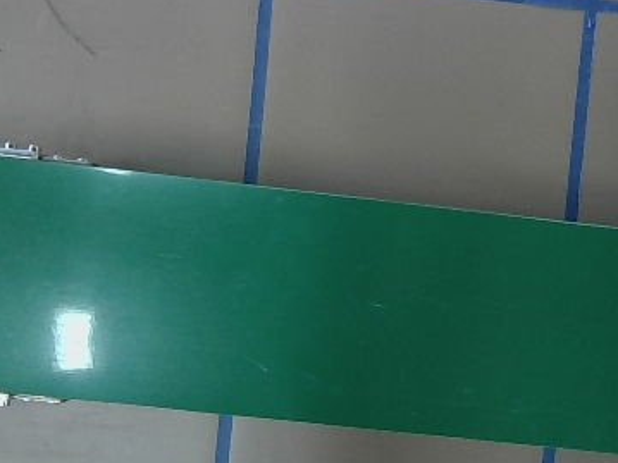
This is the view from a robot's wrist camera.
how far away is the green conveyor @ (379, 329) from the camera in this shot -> 51.4 centimetres
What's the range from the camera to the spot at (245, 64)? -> 59.5 centimetres
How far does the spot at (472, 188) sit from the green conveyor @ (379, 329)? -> 14.6 centimetres
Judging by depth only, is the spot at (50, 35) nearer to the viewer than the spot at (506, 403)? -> no
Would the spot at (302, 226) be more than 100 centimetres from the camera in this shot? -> no
